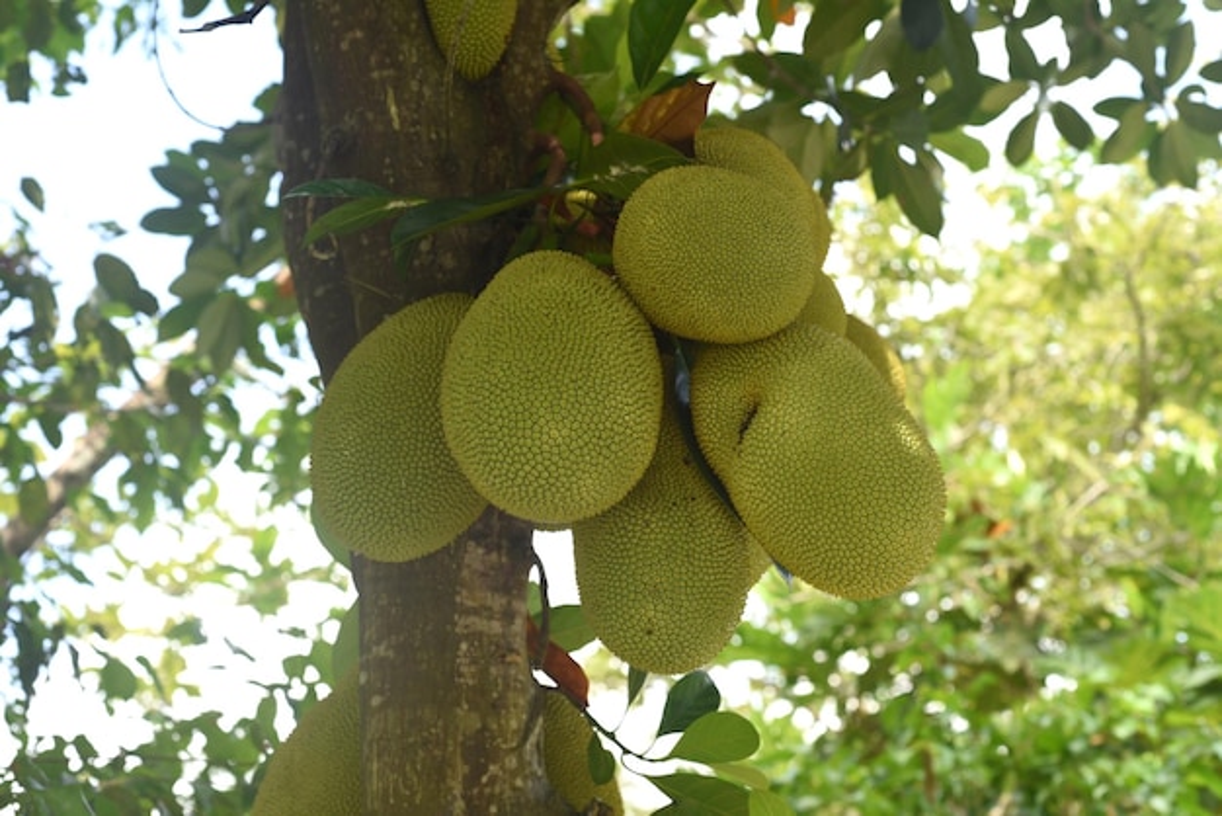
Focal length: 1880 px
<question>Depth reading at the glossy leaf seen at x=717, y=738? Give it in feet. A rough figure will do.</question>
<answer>8 feet</answer>
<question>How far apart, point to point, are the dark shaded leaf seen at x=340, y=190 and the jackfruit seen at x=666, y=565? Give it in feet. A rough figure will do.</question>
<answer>2 feet</answer>
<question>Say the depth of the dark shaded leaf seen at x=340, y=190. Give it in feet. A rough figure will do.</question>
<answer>7 feet</answer>
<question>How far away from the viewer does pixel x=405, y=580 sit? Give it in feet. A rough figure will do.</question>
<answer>7 feet</answer>
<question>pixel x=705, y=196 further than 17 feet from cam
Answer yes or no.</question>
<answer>no</answer>
